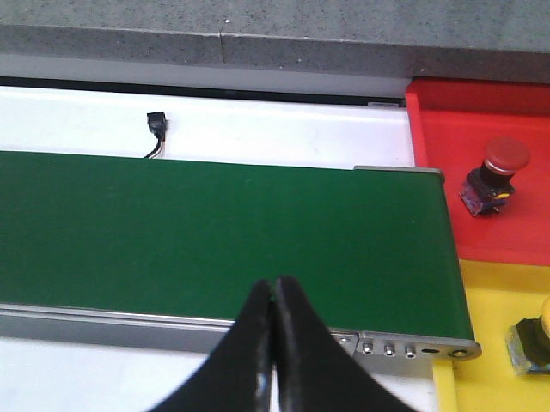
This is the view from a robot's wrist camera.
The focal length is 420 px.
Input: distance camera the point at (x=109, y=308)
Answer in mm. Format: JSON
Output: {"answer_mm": 303}
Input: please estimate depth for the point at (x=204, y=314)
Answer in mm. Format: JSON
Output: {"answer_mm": 299}
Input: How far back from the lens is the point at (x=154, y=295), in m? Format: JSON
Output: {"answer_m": 0.308}
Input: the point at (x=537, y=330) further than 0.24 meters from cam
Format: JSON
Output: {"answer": true}
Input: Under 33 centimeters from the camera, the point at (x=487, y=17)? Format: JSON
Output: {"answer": false}
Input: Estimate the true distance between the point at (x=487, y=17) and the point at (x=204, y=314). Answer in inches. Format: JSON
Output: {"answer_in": 17.6}
